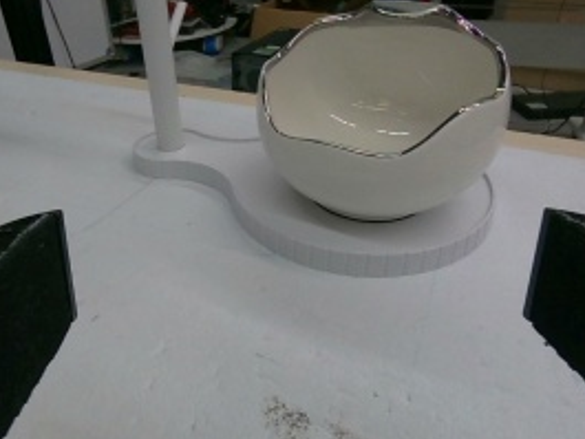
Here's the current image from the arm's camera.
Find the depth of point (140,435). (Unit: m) 0.184 m.
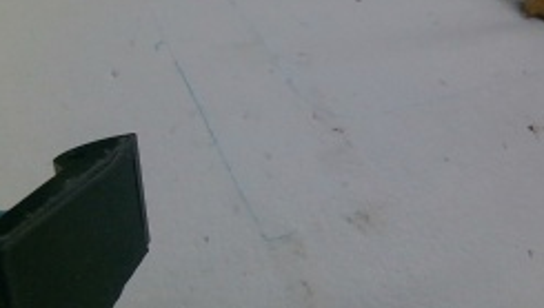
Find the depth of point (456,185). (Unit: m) 0.226 m.
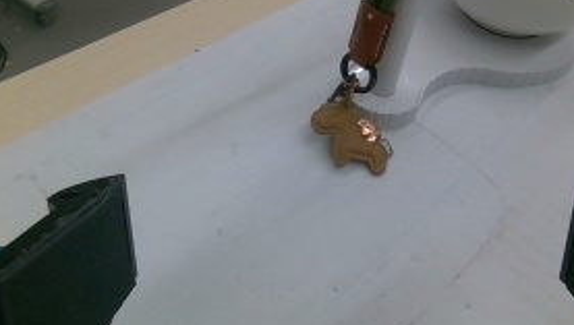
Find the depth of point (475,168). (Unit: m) 0.288 m.
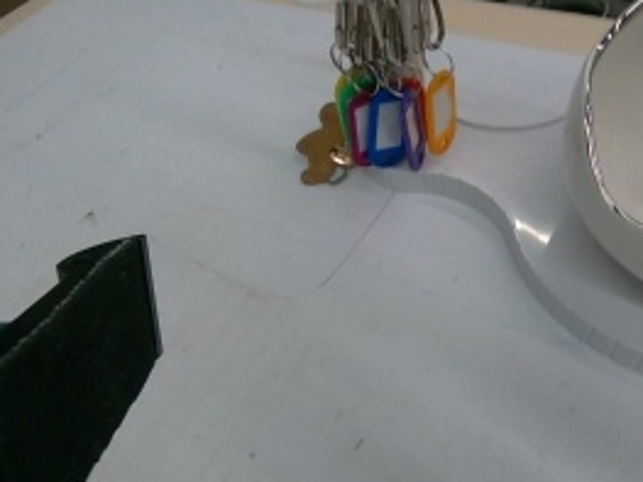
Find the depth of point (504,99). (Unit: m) 0.322 m.
